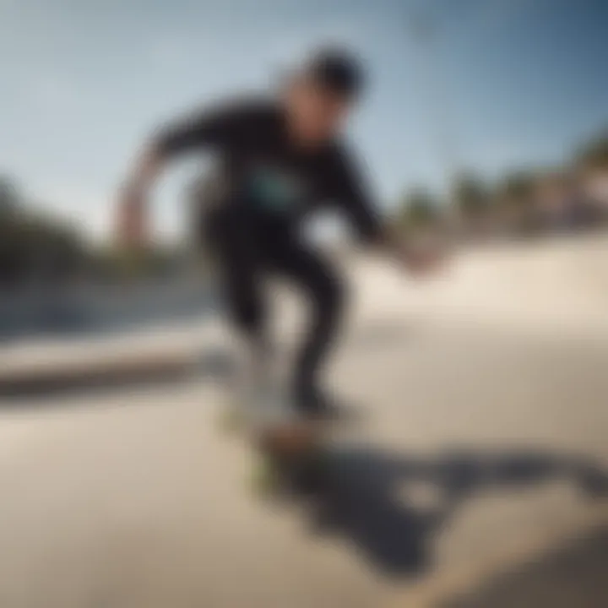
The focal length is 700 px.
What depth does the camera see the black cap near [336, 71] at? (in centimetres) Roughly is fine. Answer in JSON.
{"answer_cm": 246}
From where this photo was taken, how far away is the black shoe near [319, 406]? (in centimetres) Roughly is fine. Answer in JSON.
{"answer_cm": 268}
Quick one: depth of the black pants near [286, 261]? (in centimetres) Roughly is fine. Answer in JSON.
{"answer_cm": 263}
